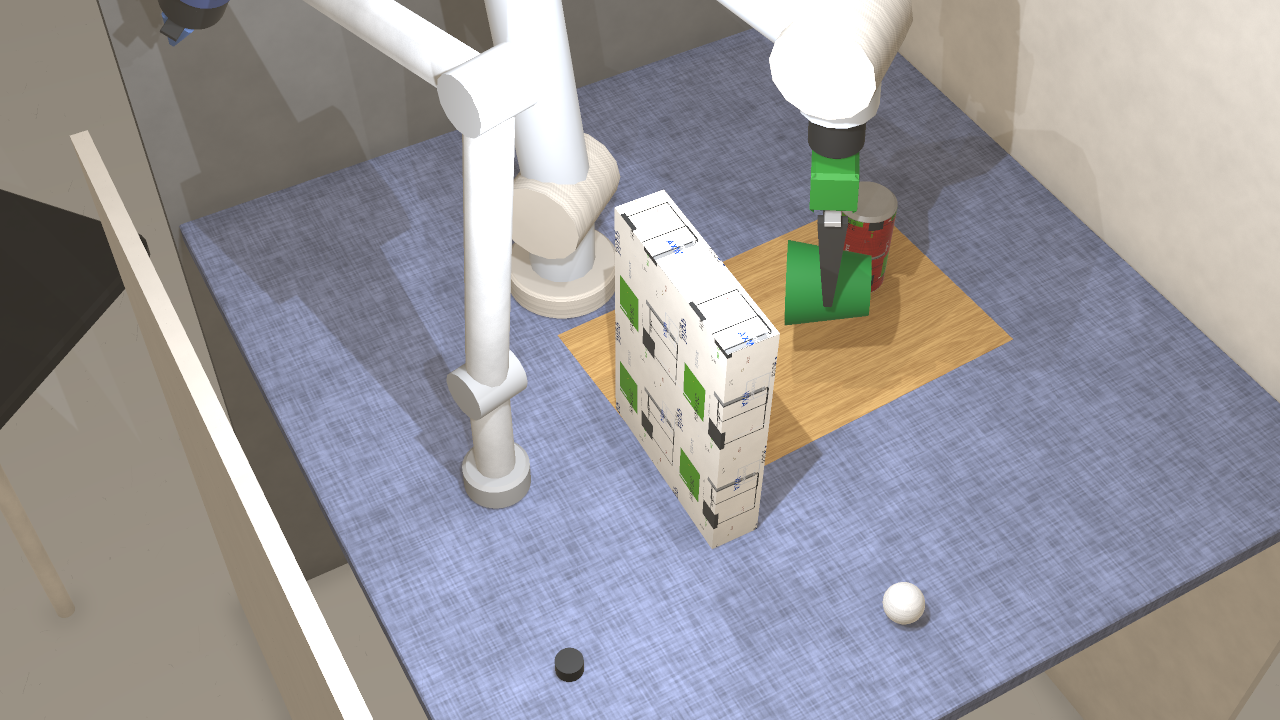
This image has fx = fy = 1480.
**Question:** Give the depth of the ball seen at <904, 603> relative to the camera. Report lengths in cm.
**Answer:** 139 centimetres

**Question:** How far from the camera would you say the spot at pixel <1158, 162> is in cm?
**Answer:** 164 centimetres

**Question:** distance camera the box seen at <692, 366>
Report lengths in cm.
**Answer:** 134 centimetres

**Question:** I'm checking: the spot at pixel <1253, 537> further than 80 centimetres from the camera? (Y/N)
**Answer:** Y

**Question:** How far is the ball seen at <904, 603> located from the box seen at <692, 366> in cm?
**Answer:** 31 centimetres

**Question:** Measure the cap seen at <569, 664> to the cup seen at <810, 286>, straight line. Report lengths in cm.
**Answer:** 45 centimetres

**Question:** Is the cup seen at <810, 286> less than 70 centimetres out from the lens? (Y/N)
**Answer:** N

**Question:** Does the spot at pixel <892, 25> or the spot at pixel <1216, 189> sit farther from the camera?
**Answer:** The spot at pixel <1216, 189>

